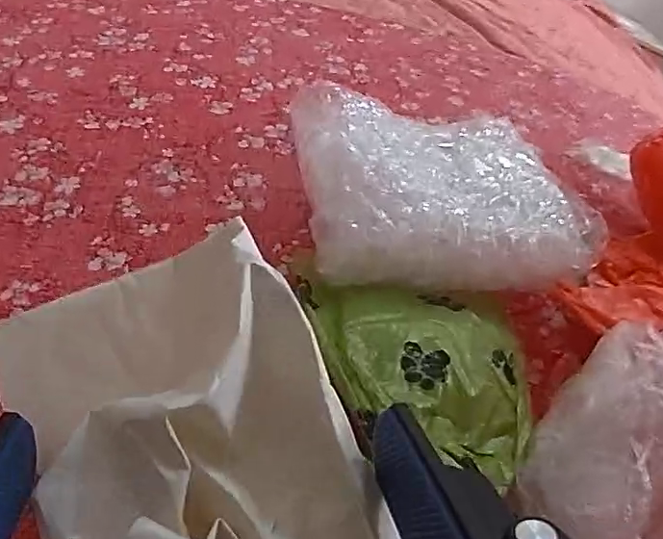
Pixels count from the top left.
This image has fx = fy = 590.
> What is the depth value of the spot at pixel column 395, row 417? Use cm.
10.6cm.
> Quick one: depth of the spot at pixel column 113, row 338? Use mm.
112mm.
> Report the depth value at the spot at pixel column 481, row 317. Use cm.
19.9cm.
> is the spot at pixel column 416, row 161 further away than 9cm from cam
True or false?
True.
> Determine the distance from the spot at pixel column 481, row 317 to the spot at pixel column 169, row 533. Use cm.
13.7cm.
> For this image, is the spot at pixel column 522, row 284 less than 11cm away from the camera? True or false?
False.
